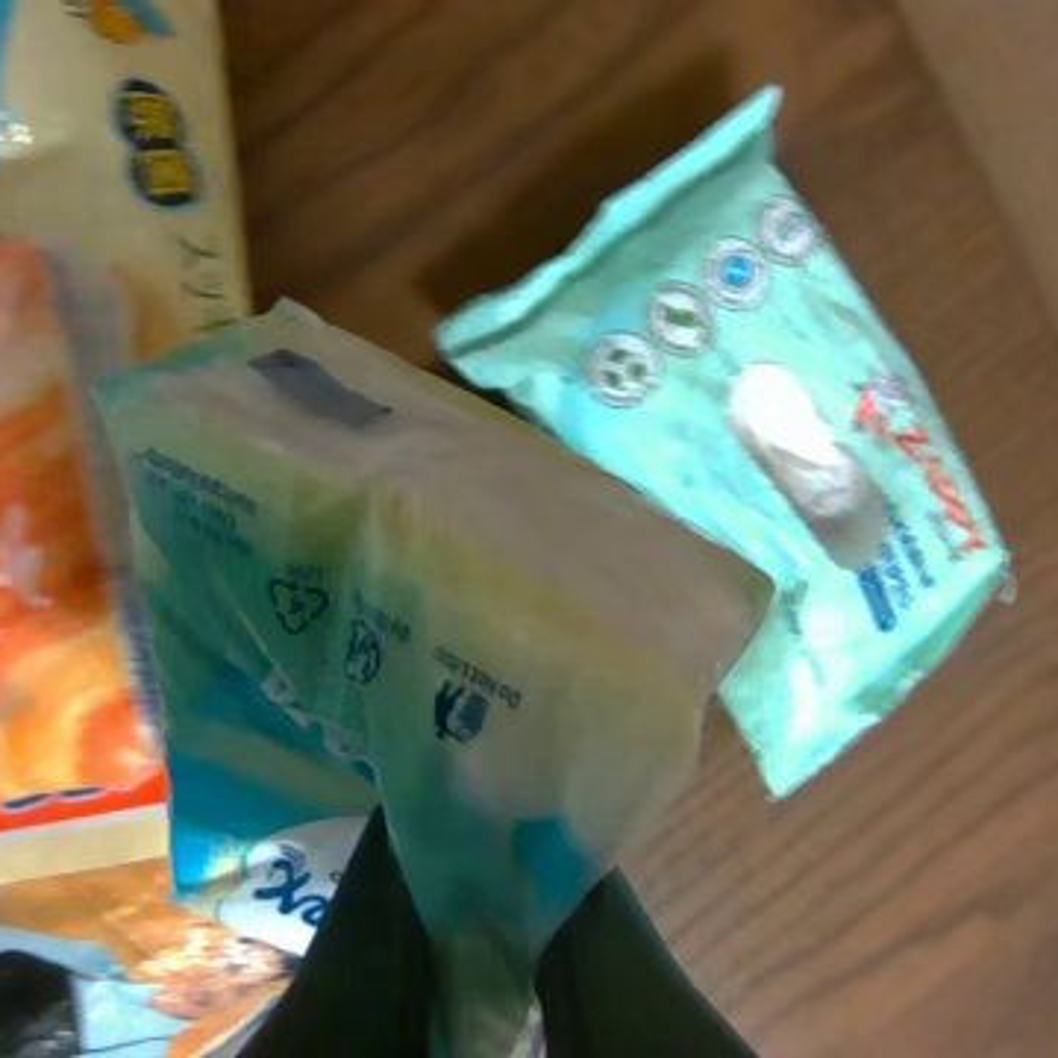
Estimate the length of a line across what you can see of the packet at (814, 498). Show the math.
Actual size ≈ 11.7 cm
Edge pixels: (603, 213), (937, 664)
Size in pixels = √((937 - 603)² + (664 - 213)²) = 561 px
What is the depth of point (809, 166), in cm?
21.4
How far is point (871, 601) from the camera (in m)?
0.188
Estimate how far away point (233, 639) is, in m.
0.090
